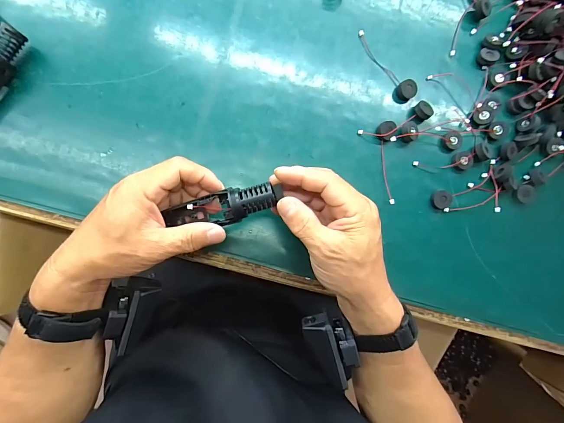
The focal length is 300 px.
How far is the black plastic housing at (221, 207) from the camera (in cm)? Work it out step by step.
Endpoints: (166, 226), (282, 189)
True size ~ 11.4 cm
Size in the image = sqrt((282 - 166)**2 + (226 - 189)**2) = 122 px
Depth = focal length * true size / size in the image = 300 * 11.4 / 122 = 28.0 cm
